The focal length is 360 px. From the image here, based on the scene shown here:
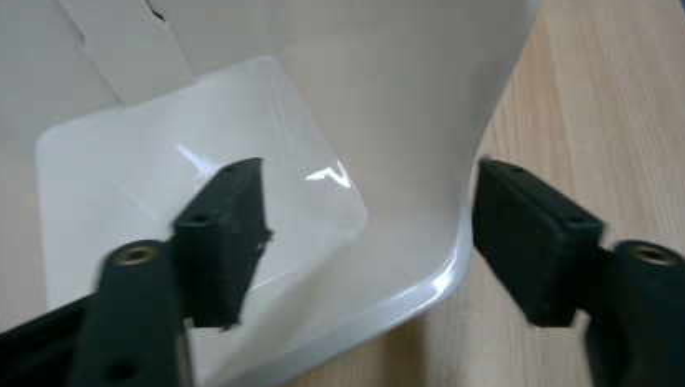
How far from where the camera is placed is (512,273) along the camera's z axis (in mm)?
85

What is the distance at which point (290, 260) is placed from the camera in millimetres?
140

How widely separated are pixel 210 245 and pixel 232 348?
7.0 cm

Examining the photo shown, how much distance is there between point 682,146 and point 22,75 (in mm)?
297

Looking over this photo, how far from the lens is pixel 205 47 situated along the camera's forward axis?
0.583 feet

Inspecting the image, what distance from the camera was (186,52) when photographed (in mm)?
174

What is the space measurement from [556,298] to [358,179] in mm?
92

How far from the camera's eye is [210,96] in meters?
0.180

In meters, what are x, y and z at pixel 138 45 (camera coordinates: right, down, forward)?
(-0.092, -0.067, 0.160)

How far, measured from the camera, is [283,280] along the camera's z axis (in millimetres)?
136

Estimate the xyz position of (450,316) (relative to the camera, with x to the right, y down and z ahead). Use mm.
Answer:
(39, 45, 130)

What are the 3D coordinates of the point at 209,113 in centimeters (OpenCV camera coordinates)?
(-6.5, -3.9, 17.5)

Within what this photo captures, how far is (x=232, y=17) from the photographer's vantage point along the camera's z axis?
0.173 metres

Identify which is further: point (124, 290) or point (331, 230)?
point (331, 230)

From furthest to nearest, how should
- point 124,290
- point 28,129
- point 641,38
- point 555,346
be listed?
point 641,38, point 28,129, point 555,346, point 124,290

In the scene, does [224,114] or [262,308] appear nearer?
[262,308]

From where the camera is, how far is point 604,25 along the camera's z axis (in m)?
0.206

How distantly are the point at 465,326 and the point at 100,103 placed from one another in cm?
19.3

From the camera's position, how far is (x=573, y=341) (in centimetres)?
12.5

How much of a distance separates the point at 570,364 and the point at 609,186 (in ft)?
0.267

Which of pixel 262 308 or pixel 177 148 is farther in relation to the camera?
pixel 177 148

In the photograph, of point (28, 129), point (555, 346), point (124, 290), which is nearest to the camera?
point (124, 290)

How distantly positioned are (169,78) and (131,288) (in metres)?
0.147
